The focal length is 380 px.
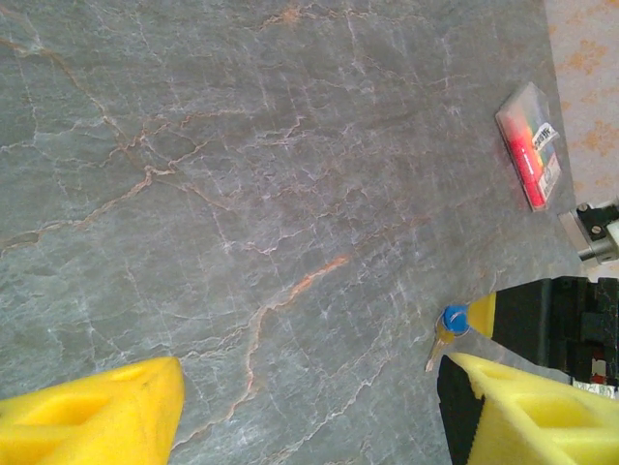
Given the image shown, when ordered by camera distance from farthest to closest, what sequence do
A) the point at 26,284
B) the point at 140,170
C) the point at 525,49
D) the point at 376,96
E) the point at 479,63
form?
the point at 525,49
the point at 479,63
the point at 376,96
the point at 140,170
the point at 26,284

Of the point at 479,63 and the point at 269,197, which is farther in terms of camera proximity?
the point at 479,63

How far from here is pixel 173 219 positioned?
0.613 ft

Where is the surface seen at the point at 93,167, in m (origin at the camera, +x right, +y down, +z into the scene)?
(-0.094, -0.029, 0.167)

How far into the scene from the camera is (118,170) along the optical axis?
174mm

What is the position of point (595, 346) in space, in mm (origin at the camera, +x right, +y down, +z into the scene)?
(180, 70, 233)

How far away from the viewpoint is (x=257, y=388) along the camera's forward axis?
0.204 metres

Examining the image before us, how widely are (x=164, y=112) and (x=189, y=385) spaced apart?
0.134m

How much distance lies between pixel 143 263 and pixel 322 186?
124 mm

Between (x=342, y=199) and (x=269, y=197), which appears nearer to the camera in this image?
(x=269, y=197)

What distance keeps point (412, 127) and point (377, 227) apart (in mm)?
107

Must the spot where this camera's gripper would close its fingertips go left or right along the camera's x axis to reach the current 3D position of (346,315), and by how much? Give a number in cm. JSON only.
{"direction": "right", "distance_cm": 2.7}

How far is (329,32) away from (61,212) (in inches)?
8.62

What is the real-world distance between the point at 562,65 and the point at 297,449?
2.500ft

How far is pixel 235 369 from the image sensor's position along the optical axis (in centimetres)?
19.7

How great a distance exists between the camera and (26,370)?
14.3 cm

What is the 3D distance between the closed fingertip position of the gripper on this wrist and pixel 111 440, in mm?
45

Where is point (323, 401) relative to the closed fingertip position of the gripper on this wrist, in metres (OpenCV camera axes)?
(0.010, 0.068, 0.137)

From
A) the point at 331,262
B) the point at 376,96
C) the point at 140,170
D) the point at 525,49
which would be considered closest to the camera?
the point at 140,170

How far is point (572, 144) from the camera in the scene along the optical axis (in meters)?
0.650

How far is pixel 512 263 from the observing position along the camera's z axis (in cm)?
42.1

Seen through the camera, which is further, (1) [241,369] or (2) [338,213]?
(2) [338,213]

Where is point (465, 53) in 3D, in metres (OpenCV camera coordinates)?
(0.178, -0.198, 0.416)

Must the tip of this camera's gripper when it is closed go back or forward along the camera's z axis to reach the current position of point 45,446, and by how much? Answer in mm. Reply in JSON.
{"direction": "back", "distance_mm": 34}

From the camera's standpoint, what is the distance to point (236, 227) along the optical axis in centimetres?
20.8

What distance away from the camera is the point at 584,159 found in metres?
0.637

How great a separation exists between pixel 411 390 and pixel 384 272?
0.091 m
